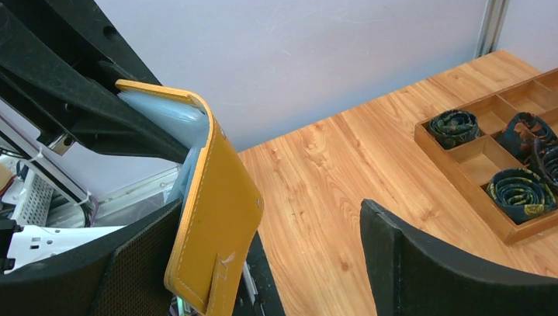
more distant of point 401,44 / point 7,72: point 401,44
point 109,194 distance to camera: 29.7 inches
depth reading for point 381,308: 4.5 inches
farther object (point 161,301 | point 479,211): point 479,211
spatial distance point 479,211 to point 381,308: 20.0 inches
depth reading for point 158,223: 4.5 inches
